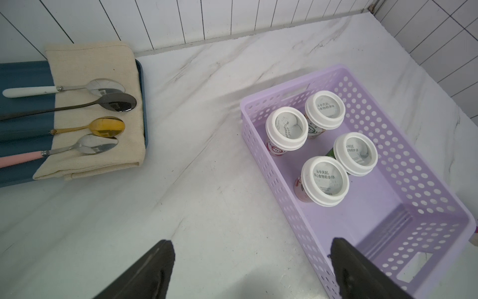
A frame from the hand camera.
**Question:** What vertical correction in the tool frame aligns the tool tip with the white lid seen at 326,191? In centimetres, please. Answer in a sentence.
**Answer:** The up/down offset of the white lid seen at 326,191 from the tool axis, in the gripper's own frame, is 7.5 centimetres down.

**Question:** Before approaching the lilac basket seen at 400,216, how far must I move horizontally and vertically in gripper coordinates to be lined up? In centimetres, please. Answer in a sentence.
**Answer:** To center the lilac basket seen at 400,216 on the tool axis, the gripper moves 30.7 centimetres right and 17.2 centimetres down.

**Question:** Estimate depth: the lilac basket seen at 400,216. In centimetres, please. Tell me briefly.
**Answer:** 33.3 centimetres, roughly.

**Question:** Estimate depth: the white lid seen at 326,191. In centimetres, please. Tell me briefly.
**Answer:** 24.9 centimetres, roughly.

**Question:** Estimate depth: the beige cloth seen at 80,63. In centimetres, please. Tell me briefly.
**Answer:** 31.0 centimetres, roughly.

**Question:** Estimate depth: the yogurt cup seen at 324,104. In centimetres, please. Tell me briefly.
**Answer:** 30.7 centimetres, roughly.

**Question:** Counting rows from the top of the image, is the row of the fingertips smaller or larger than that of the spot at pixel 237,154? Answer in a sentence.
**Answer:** The row number is larger for the fingertips.

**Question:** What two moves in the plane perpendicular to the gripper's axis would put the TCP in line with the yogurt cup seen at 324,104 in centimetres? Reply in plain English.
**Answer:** 14.3 centimetres right and 1.9 centimetres up to line up with the yogurt cup seen at 324,104.

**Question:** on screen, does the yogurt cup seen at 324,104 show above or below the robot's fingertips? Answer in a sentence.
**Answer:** In the picture, the yogurt cup seen at 324,104 is above the robot's fingertips.

